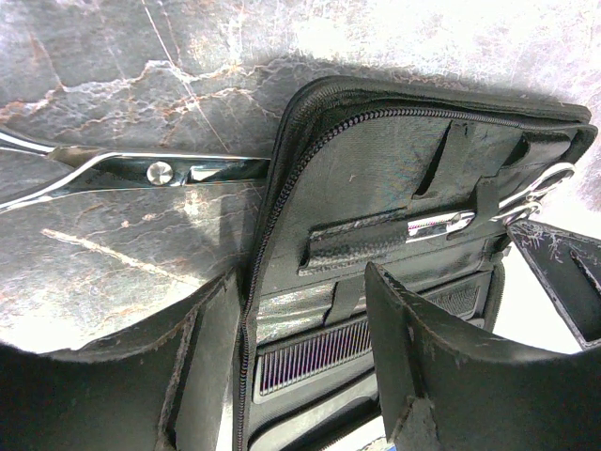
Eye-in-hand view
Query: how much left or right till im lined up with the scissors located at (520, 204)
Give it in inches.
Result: right 5.3
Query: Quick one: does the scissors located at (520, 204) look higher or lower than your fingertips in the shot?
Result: higher
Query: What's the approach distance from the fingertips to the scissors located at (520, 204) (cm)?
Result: 7.5
